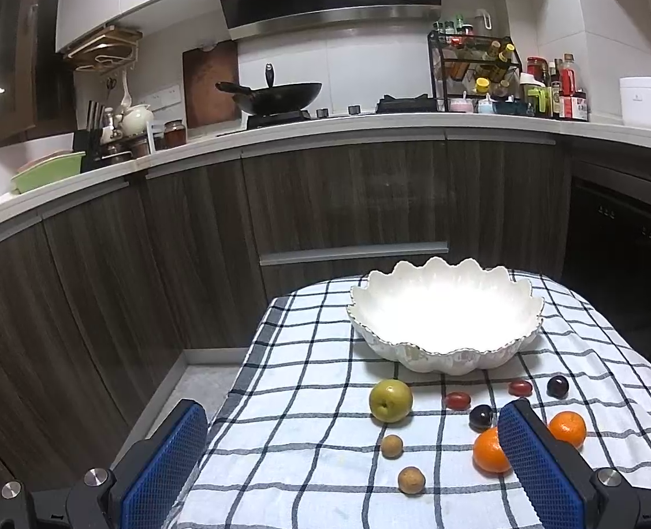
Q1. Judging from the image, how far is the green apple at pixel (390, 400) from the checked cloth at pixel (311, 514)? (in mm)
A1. That's roughly 144 mm.

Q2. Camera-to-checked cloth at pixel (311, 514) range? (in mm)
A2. Roughly 256 mm from the viewpoint.

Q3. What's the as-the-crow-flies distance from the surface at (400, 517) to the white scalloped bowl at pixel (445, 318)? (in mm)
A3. 347 mm or so.

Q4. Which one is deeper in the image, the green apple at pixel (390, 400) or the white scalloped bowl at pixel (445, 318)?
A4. The white scalloped bowl is further away.

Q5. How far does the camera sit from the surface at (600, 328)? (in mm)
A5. 428 mm or so.

